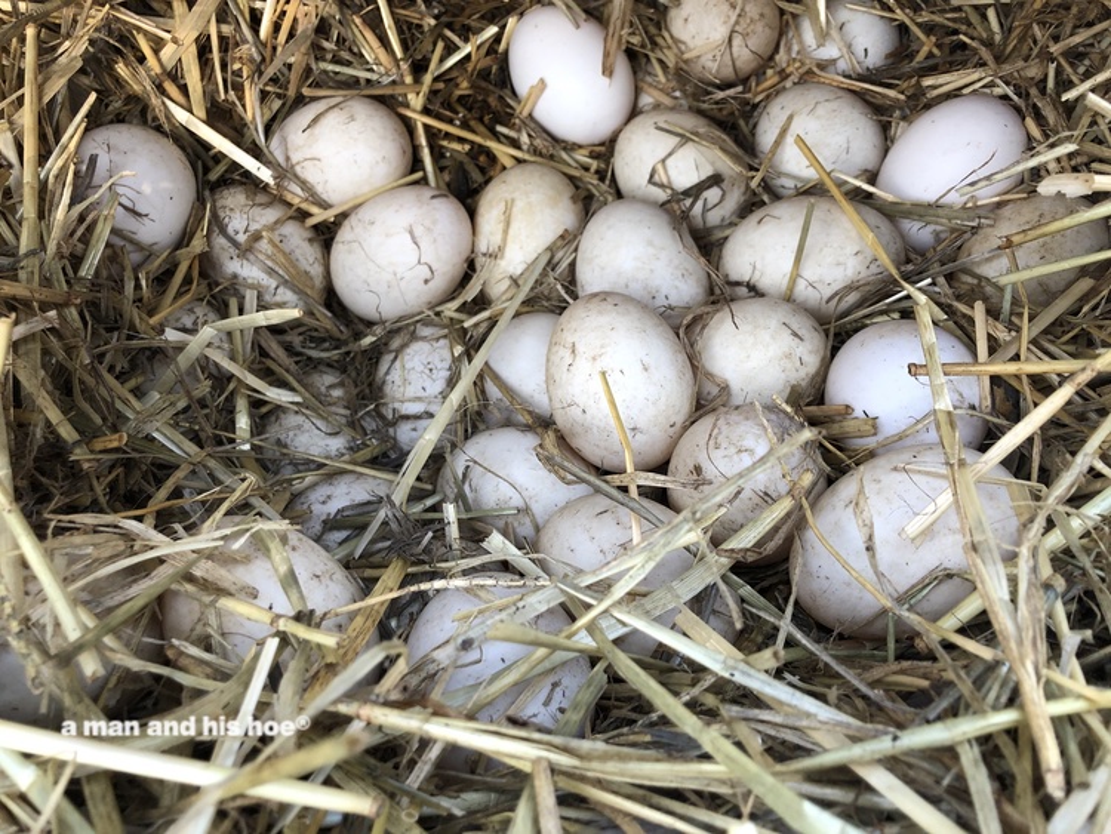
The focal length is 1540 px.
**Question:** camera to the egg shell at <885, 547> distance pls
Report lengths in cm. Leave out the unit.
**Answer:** 39.6

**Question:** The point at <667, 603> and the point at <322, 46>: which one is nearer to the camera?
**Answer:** point at <667, 603>

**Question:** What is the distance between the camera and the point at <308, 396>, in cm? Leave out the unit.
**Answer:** 49.1

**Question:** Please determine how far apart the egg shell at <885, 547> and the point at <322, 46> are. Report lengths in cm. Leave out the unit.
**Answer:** 26.1

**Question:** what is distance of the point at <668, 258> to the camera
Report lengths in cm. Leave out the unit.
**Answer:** 48.3

